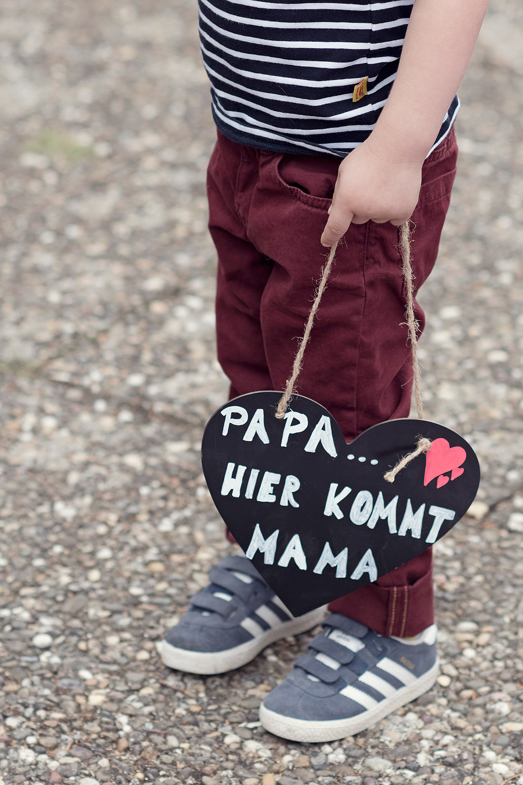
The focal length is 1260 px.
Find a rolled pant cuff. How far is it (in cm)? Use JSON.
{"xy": [390, 607], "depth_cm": 113.3}
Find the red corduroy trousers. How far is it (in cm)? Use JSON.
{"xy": [345, 318], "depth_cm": 102.2}
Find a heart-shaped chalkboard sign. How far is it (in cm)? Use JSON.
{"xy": [331, 493], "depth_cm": 104.5}
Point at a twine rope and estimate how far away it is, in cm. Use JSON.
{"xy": [411, 336], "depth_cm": 103.2}
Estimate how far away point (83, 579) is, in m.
1.303
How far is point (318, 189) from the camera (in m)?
0.997
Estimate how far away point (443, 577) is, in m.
1.330
